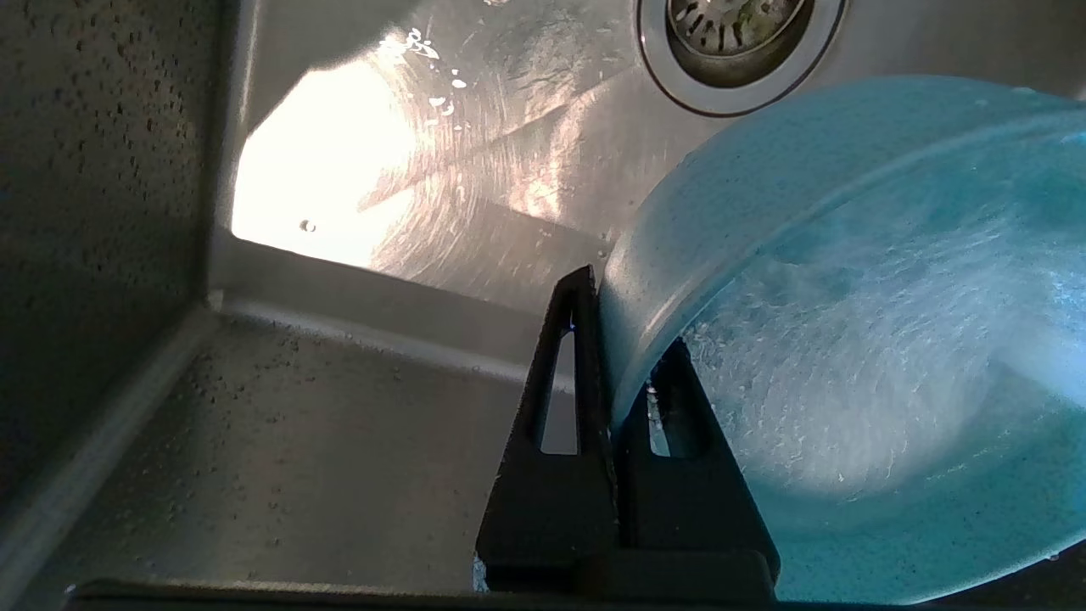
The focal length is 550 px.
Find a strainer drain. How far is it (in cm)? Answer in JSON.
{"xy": [733, 49], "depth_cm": 28.8}
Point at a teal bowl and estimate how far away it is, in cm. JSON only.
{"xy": [921, 468], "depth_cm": 17.7}
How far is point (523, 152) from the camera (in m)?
0.306
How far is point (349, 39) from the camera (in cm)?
26.4
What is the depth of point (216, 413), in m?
0.282
